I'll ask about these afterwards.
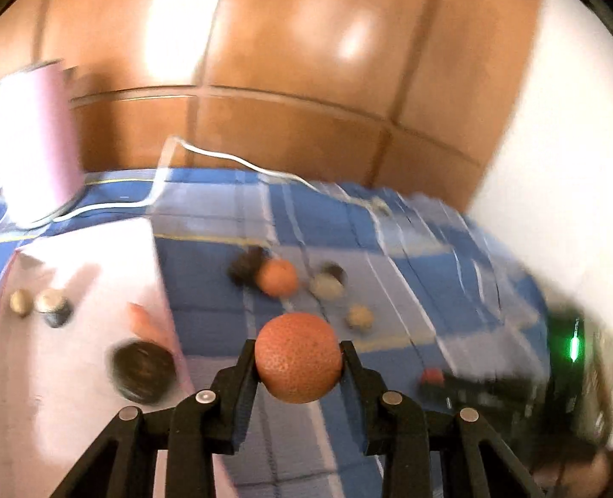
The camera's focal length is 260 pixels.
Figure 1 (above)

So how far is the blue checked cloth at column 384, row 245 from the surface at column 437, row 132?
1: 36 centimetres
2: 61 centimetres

1

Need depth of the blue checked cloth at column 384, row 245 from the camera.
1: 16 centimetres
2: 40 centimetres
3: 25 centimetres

2

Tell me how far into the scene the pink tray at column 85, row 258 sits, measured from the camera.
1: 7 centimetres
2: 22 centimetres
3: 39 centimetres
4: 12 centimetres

2

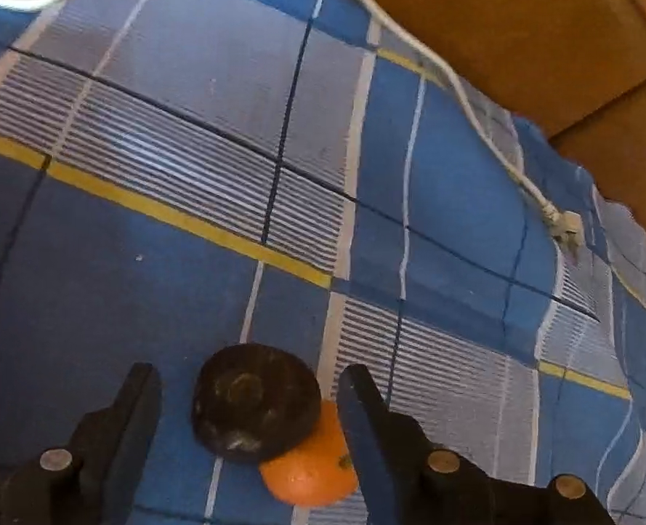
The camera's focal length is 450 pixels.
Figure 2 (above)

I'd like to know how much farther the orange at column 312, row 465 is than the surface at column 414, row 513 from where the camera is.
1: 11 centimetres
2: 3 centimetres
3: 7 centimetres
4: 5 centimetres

3

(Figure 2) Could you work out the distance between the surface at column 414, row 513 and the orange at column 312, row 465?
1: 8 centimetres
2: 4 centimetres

1

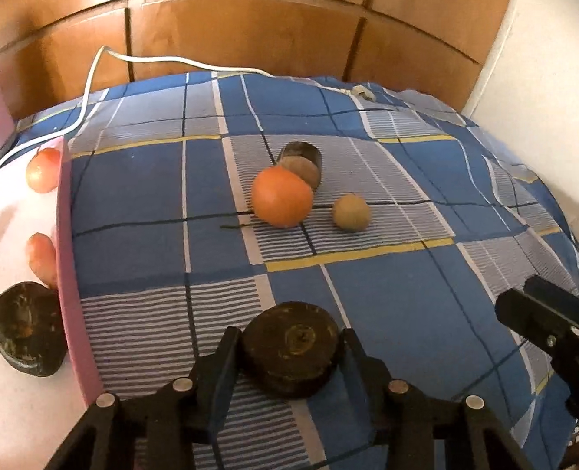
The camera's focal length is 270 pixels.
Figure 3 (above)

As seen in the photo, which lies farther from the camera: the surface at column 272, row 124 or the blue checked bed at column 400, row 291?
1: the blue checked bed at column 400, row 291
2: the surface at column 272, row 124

2

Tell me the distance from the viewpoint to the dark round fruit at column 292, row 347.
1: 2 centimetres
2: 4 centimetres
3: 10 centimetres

3

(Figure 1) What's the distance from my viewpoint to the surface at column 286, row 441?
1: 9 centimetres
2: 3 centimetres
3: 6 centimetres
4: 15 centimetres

4

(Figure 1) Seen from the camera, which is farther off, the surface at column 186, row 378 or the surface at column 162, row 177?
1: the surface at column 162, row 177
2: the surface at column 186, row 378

1

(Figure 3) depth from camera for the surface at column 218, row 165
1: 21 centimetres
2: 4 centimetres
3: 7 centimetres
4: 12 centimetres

1

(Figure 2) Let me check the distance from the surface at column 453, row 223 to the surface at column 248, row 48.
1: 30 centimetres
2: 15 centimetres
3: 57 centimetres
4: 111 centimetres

2

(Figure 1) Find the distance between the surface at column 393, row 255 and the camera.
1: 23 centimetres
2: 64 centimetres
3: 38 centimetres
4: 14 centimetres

3

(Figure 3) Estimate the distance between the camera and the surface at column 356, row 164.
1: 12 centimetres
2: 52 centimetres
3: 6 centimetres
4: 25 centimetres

4

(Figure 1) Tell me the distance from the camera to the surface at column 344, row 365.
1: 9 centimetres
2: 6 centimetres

1

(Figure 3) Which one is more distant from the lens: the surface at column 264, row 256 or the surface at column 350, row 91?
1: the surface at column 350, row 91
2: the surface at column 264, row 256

1

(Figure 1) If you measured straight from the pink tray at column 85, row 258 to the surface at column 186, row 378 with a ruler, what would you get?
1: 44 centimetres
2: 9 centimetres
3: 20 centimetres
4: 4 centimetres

3

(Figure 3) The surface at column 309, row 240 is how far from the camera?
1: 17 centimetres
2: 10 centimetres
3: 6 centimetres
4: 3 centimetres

1

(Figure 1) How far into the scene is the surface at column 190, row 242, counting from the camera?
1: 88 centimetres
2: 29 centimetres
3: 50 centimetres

2

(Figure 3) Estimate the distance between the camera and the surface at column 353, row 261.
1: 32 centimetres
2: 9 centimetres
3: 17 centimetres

3

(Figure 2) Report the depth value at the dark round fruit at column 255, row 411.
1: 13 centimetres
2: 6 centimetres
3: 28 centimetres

1

